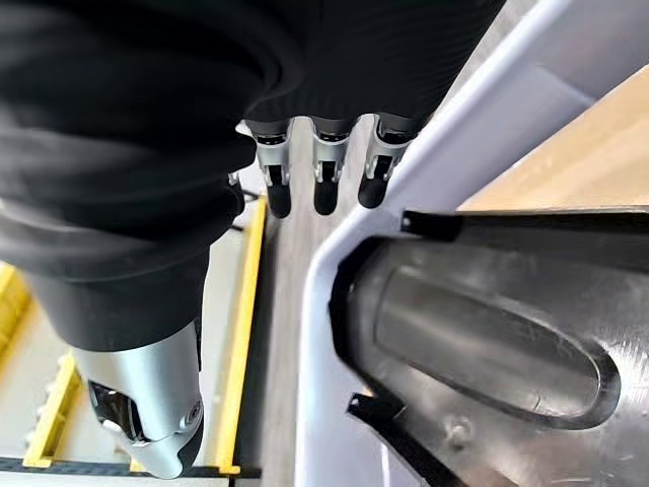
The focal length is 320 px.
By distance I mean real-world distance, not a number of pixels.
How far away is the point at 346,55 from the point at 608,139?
18.7 cm

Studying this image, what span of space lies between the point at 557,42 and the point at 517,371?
0.590 feet

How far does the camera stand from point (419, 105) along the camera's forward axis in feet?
0.284

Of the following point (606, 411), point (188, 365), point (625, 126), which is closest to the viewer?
point (188, 365)

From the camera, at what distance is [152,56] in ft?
0.141

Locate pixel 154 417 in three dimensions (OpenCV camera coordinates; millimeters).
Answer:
(-39, 40, 82)

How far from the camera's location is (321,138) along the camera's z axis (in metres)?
0.144

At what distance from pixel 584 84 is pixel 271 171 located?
0.646ft

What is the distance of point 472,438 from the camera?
15.1cm

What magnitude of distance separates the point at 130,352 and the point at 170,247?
0.030 m

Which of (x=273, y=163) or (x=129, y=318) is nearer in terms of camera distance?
(x=129, y=318)

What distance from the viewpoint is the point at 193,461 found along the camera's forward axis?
95mm

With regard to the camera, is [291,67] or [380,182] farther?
[380,182]

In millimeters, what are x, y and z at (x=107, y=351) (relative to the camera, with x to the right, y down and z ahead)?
(-44, 20, 70)

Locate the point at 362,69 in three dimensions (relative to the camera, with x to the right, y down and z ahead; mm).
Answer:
(12, -42, 71)

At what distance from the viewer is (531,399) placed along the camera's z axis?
0.456 feet

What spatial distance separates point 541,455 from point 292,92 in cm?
16.2

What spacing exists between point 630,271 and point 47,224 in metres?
0.194

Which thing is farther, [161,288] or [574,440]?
[574,440]

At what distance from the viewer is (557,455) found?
0.125 metres

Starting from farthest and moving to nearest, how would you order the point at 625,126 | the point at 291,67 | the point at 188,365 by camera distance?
the point at 625,126 > the point at 188,365 > the point at 291,67

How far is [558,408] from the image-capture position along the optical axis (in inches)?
5.14

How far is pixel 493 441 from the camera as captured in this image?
14.4 cm
